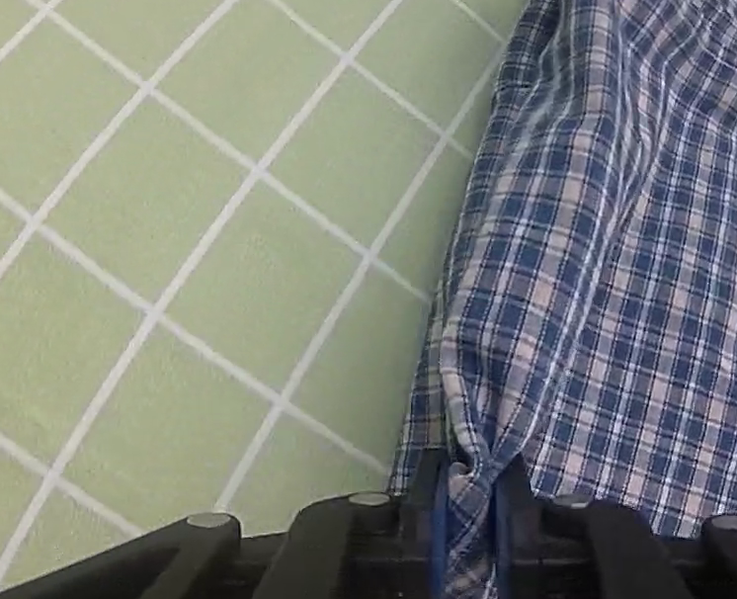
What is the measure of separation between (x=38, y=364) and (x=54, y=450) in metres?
0.021

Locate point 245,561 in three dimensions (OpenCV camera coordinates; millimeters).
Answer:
(-17, 34, 91)

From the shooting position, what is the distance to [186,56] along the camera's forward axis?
0.197 m

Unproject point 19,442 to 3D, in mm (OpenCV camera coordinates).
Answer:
(-85, 33, 162)

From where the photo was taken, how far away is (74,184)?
0.179 m

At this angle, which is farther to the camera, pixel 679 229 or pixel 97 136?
pixel 679 229

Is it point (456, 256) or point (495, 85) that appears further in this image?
point (495, 85)

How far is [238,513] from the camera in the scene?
0.588ft

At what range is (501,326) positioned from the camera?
0.542 ft

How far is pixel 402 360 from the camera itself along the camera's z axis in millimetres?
204

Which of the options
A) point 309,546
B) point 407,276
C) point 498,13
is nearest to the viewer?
point 309,546

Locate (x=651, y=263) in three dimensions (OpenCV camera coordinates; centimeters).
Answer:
(8.3, -1.1, 20.7)

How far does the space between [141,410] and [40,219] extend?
54 millimetres

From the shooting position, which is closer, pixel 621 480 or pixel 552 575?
pixel 552 575

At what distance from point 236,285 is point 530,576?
11.9 centimetres

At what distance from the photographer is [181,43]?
197mm

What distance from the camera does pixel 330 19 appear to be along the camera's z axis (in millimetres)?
217

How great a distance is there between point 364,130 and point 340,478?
0.099 meters

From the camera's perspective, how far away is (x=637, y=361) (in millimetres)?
198

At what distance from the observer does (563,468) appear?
18.2cm

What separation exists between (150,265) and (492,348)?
8.8 centimetres

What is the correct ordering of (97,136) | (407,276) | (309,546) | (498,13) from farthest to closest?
(498,13)
(407,276)
(97,136)
(309,546)

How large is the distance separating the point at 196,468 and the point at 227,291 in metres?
0.046
